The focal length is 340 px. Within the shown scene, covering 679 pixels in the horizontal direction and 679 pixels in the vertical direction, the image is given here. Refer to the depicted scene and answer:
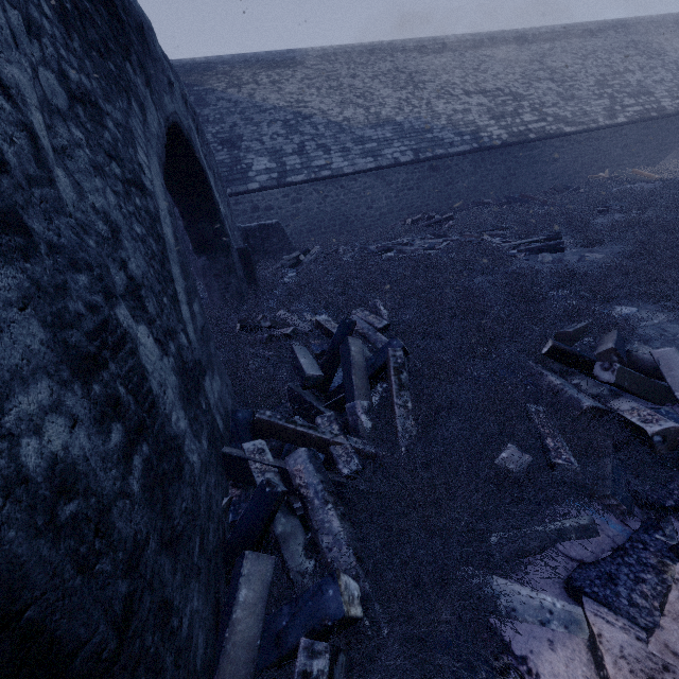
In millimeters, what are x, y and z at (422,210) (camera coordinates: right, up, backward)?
(3975, 6152, -16203)

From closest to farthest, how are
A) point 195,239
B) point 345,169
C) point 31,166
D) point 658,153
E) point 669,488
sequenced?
point 31,166, point 669,488, point 195,239, point 345,169, point 658,153

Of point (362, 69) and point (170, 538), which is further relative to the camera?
point (362, 69)

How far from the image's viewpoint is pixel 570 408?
282 cm

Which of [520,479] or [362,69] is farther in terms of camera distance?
[362,69]

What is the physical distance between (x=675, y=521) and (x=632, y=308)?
13.1 feet

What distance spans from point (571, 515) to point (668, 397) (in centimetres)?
187

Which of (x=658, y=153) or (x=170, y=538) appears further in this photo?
(x=658, y=153)

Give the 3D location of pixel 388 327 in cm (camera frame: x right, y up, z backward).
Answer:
(77, 19, -533)

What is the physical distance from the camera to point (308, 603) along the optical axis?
1.82 meters

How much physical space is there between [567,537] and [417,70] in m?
22.5

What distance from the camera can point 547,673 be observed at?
5.53 ft

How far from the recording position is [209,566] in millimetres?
1902

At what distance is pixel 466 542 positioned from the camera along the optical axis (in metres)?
2.13

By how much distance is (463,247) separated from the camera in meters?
9.16

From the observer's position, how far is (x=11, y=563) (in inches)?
30.4

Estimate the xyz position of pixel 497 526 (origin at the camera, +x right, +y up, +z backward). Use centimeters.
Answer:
(104, -124, -225)

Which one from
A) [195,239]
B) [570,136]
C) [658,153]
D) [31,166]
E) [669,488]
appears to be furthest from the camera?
[658,153]

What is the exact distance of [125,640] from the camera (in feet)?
3.52

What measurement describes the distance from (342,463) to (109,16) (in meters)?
4.14

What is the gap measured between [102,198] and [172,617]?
2.07 metres

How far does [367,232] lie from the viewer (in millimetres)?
14211

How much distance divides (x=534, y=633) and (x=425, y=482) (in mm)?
929
